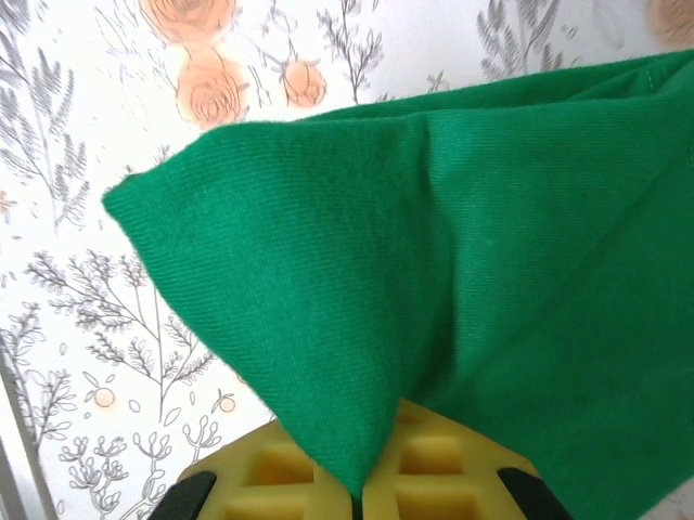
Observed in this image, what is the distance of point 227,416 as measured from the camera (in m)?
0.191

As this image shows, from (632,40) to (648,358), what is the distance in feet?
0.434

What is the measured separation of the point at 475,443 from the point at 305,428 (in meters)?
0.029

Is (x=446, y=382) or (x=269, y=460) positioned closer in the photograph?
(x=269, y=460)

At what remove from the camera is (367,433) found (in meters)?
0.063

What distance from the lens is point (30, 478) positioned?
18.9 cm

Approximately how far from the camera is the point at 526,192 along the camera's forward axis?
0.105 metres

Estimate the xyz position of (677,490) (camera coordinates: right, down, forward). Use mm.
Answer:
(161, 114, 207)

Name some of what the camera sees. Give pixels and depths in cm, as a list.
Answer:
- cloth (487, 216): 10.0 cm

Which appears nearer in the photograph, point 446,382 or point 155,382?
point 446,382

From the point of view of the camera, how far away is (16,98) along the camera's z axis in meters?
0.169

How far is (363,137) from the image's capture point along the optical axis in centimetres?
7.6

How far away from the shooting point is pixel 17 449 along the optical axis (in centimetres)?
18.7

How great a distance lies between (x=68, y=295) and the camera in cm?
18.0

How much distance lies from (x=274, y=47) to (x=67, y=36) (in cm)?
8.2

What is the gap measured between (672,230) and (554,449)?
0.315 feet

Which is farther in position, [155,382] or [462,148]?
[155,382]

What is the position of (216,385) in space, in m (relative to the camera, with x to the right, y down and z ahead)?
(-0.060, 0.056, 0.189)
